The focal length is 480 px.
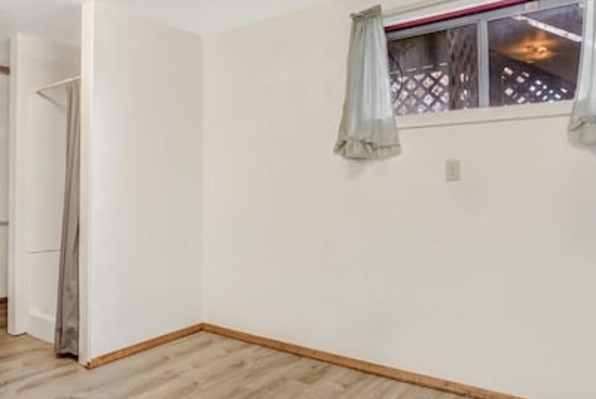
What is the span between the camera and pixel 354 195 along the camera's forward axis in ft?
10.1

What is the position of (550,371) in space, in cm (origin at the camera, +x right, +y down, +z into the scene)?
(122, 84, 253)

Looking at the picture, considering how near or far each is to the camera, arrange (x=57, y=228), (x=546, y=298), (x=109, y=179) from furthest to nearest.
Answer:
(x=57, y=228)
(x=109, y=179)
(x=546, y=298)

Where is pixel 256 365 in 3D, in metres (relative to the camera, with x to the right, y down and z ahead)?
(-0.27, 1.05, 3.05)

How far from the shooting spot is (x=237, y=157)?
360 centimetres

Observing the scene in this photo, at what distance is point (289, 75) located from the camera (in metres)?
3.35

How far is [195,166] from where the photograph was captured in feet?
12.2

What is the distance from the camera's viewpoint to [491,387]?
2.67 meters

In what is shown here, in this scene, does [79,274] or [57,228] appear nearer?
[79,274]

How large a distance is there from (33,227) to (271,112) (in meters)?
2.01

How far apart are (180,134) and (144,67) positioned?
0.56m

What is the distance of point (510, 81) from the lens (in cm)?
269

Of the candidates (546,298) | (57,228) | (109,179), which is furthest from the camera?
(57,228)

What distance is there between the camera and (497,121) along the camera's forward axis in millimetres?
2650

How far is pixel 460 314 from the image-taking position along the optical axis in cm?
275

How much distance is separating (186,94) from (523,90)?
2.25 metres

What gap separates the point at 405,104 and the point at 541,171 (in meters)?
0.83

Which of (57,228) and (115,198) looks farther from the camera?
(57,228)

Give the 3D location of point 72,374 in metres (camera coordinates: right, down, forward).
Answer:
(-1.36, 1.05, 2.73)

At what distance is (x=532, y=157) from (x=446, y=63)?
73cm

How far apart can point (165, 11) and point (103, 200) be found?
1359mm

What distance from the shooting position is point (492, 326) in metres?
2.67

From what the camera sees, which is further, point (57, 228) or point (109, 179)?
point (57, 228)
